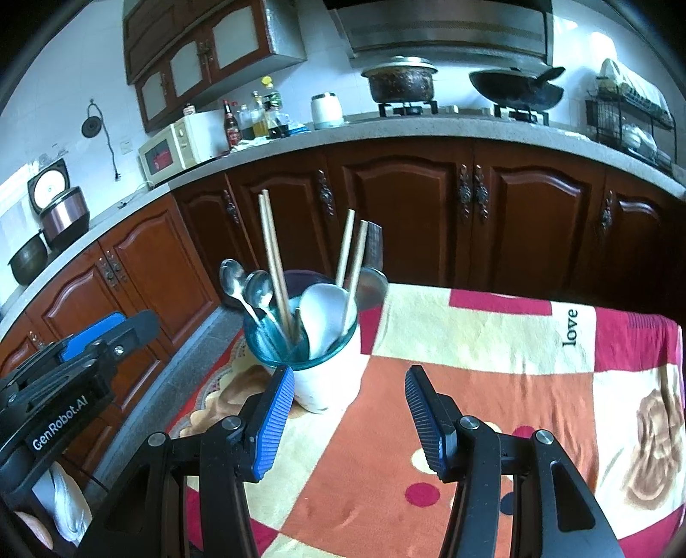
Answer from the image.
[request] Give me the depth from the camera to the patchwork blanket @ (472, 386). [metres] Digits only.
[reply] 0.299
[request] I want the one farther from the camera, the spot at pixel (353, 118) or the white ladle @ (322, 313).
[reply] spot at pixel (353, 118)
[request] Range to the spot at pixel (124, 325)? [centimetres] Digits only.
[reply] 11.0
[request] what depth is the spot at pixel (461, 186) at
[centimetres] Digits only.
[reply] 58.5
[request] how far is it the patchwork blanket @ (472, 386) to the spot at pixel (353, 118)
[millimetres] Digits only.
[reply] 1179
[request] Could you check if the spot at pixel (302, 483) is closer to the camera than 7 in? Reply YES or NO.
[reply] NO
